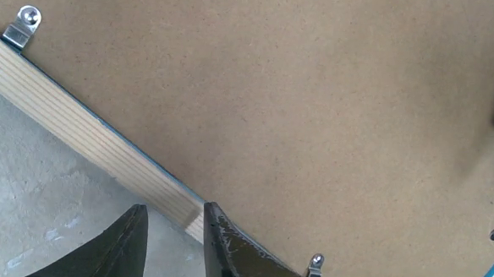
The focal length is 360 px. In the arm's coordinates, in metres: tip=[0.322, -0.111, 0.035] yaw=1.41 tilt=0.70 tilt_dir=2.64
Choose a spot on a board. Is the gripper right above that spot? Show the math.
Board: at (297, 70)
Going straight down, the gripper lands at: (170, 203)
Offset right in the picture ~ 0.061 m
Offset up in the picture ~ 0.057 m
Picture right, in the arm's axes = (cos(yaw), sin(yaw)) = (cos(1.41), sin(1.41)) = (0.160, 0.987)
Picture up, in the arm's axes = (-sin(yaw), cos(yaw)) = (-0.987, 0.160)
Move = offset right * picture right + offset up * picture up = 0.061 * (0.160, 0.987) + 0.057 * (-0.987, 0.160) = (-0.046, 0.069) m
Target = tip + move = (0.322, -0.111) + (-0.046, 0.069) = (0.276, -0.042) m
Distance to move = sqrt((-0.046)**2 + 0.069**2) = 0.083 m
Lined up (within 0.02 m)? 0.083 >= 0.02, so no
